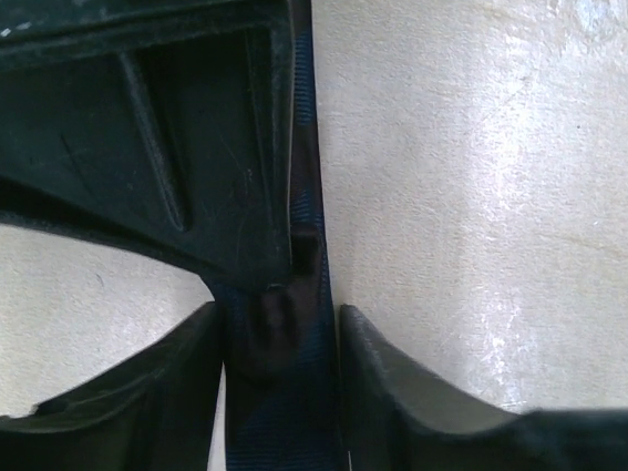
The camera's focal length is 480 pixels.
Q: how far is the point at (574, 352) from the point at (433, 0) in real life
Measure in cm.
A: approx 12.0 centimetres
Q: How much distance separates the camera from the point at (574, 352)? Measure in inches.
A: Around 6.1 inches.
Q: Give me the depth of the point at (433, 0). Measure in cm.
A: Approximately 14.7 centimetres.
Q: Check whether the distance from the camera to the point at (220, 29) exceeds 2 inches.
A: Yes.
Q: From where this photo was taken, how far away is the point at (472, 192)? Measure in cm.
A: 15.1 centimetres or so.
